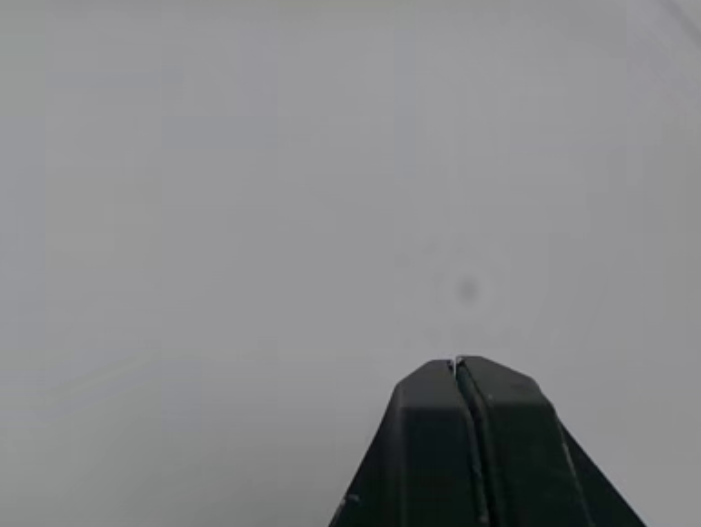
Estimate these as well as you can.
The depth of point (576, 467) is 7 centimetres.
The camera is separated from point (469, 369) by 8 centimetres.
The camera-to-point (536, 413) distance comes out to 7 centimetres.
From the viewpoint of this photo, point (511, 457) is 6 centimetres away.
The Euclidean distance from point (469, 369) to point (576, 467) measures 2 centimetres.
